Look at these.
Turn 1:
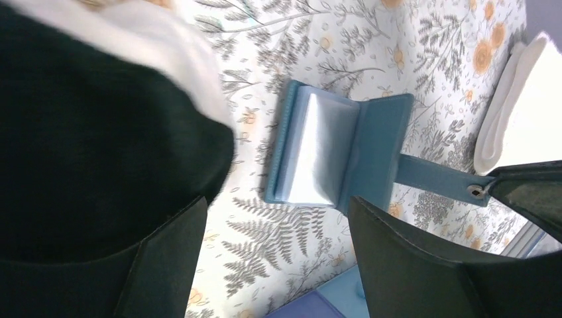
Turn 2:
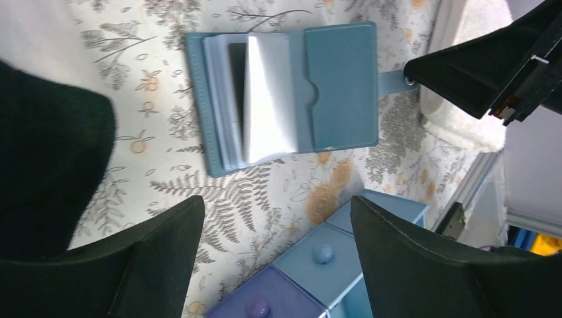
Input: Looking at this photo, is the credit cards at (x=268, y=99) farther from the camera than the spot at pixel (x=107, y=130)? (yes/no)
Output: Yes.
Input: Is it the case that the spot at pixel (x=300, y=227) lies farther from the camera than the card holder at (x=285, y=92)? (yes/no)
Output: Yes.
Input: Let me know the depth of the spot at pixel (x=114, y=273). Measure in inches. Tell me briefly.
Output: Maybe 3 inches.
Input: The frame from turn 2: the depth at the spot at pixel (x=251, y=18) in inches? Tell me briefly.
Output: Approximately 9 inches.
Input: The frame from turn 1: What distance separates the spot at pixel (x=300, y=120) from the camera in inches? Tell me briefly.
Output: Around 9 inches.
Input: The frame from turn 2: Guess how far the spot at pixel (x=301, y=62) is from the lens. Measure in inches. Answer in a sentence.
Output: I'd say 9 inches.
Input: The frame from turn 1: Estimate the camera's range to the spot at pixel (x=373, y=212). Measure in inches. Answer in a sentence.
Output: It's 4 inches away.
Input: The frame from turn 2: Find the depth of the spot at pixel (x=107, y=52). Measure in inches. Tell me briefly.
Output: About 7 inches from the camera.
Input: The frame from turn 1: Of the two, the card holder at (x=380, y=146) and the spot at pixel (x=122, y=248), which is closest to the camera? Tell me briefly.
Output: The spot at pixel (x=122, y=248).
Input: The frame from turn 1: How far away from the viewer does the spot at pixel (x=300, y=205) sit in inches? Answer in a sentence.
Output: I'd say 11 inches.
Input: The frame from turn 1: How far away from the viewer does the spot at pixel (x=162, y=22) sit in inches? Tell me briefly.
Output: Depth: 6 inches.
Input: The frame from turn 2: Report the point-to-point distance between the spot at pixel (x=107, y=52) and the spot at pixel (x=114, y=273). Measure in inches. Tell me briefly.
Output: About 6 inches, straight-line.
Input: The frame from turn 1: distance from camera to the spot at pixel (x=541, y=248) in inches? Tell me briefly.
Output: Approximately 22 inches.
